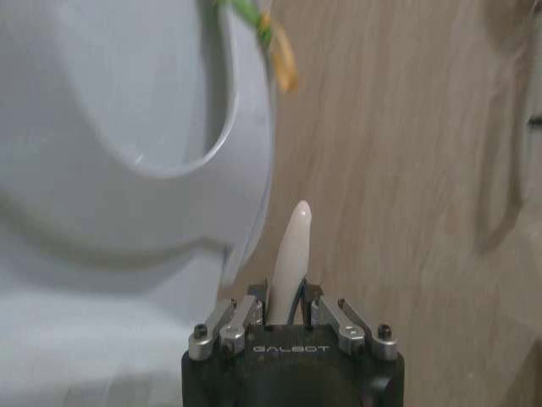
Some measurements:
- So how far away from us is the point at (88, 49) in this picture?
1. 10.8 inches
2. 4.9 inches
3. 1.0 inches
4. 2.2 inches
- 1
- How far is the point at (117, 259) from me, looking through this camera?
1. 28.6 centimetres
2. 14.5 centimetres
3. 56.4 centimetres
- 1
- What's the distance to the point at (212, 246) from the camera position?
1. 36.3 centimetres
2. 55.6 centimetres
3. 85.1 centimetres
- 1
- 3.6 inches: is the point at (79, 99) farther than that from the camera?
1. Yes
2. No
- 1
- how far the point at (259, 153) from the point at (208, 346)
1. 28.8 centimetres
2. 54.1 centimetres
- 1
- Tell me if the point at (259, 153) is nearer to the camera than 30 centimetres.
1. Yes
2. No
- 2
